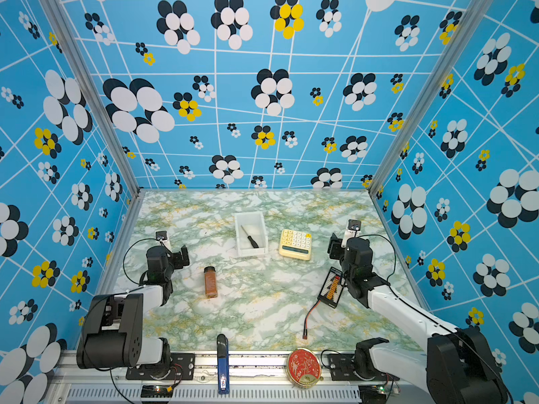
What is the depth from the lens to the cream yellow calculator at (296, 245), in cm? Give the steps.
Actual size: about 12.7 cm
Opposite edges: (280, 243), (311, 247)
Size in the image = sqrt((311 - 280)^2 + (247 - 243)^2) = 31 px
Focal length: about 250 px
Distance = focal length * actual size / size in the image = 250 * 12.7 / 31 = 102.4 cm
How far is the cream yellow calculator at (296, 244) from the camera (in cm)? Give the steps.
Actual size: about 12.1 cm
Opposite edges: (294, 259), (297, 230)
Size in the image = sqrt((297 - 294)^2 + (259 - 230)^2) = 29 px
Distance = focal length * actual size / size in the image = 250 * 12.1 / 29 = 104.3 cm
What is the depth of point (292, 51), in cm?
80.7
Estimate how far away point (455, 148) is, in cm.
79.0
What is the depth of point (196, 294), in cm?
90.0
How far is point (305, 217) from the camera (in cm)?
111.8
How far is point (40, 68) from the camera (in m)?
0.68
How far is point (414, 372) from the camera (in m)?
0.51
